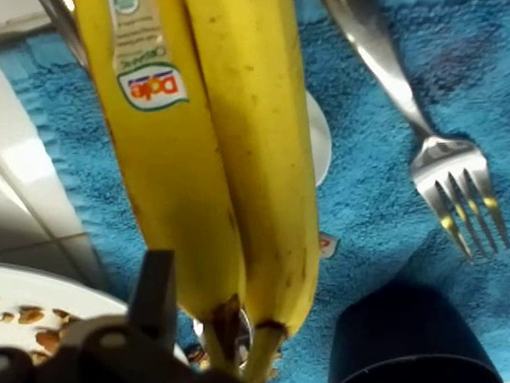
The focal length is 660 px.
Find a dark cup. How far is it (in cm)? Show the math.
Position in the image: (391, 330)
Edges: (332, 350), (483, 349)
Size in the image = sqrt((483 - 332)^2 + (350 - 349)^2) = 151 px
True size: about 7.0 cm
Distance from the camera = focal length * true size / size in the image = 660 * 7.0 / 151 = 30.6 cm
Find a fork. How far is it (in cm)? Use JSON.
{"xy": [448, 167], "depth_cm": 27.1}
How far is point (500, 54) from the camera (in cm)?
23.7
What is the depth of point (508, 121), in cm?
25.8
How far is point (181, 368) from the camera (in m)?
0.103
